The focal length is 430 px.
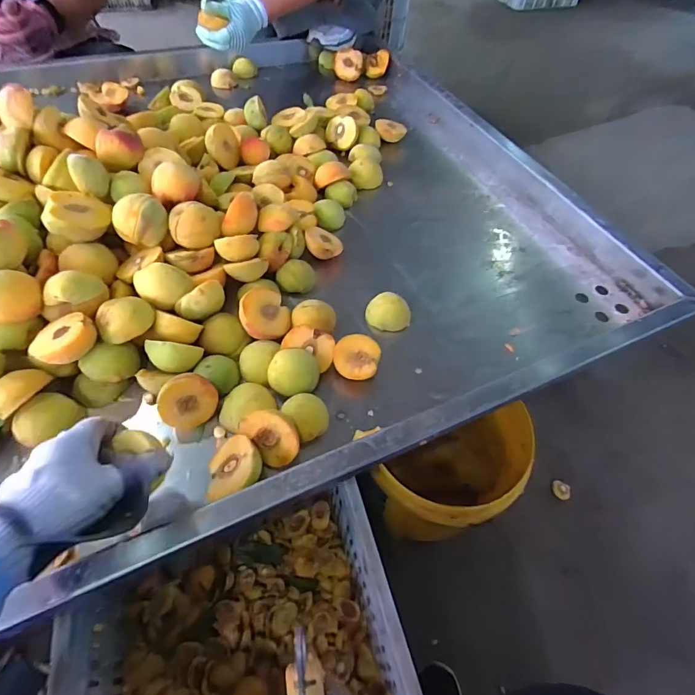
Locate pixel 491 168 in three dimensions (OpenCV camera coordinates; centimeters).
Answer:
(28.9, -36.2, 83.5)

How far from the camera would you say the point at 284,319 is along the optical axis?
0.56 metres

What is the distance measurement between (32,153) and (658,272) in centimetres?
88.5

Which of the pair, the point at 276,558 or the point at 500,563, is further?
the point at 500,563

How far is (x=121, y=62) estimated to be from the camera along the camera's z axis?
3.254 feet

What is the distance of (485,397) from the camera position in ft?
1.54

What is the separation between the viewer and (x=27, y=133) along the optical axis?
1.914 ft

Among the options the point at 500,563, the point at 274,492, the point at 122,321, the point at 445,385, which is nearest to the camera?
the point at 274,492

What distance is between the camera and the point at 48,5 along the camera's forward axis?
1.00m

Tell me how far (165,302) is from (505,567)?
2.339 feet

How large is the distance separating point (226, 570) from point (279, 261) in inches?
18.33

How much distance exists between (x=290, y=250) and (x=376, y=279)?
0.13 meters

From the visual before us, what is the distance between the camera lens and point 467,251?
70.4 cm

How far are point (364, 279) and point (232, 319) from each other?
0.689 ft

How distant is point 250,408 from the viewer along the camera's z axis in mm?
475

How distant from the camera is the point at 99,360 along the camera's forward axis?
0.50 metres

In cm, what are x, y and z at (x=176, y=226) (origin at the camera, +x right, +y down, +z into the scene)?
(-22.6, -16.2, 56.7)

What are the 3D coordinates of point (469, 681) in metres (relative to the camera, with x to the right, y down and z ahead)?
(0.193, 0.522, 0.699)

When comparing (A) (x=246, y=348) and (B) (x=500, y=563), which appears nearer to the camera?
(A) (x=246, y=348)

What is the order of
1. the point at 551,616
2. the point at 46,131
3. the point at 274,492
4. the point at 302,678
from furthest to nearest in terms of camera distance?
1. the point at 551,616
2. the point at 46,131
3. the point at 274,492
4. the point at 302,678

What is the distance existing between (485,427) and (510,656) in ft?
1.20

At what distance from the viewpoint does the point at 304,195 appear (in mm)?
707

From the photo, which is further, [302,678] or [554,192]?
[554,192]
